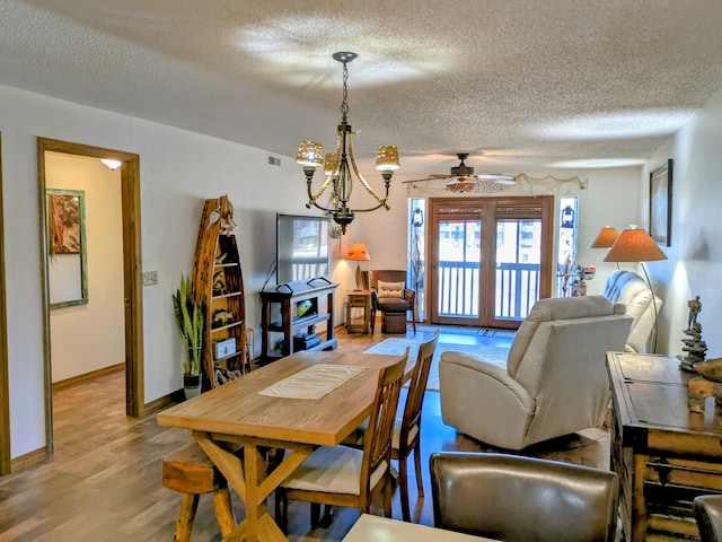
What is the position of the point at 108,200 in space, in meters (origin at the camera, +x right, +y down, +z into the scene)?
(-2.68, -0.75, 5.54)

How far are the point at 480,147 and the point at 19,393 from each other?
4585 mm

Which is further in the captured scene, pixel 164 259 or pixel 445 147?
pixel 445 147

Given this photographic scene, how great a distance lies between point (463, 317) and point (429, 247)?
125 centimetres

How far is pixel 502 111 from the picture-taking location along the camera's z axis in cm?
389

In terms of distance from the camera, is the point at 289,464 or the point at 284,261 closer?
the point at 289,464

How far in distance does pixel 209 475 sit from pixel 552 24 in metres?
2.43

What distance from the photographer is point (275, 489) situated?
223cm

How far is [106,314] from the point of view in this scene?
557 cm

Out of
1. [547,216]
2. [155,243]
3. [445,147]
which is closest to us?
[155,243]

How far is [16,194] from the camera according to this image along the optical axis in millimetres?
3291

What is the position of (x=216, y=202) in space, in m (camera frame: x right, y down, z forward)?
(-1.32, -0.62, 4.75)

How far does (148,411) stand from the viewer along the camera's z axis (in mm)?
4336

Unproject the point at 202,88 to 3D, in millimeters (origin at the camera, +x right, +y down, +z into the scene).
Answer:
(-988, -1136, 3250)

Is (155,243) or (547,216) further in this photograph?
(547,216)

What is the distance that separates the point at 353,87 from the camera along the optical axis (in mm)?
3223

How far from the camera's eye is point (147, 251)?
4.31 meters

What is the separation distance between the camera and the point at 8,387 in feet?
10.7

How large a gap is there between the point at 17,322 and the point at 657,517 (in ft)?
11.8

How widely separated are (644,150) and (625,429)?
5032 mm

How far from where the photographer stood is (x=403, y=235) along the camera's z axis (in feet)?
28.1

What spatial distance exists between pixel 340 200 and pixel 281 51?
2.95 ft

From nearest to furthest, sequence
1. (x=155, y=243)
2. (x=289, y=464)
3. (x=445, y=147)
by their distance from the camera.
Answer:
(x=289, y=464) < (x=155, y=243) < (x=445, y=147)
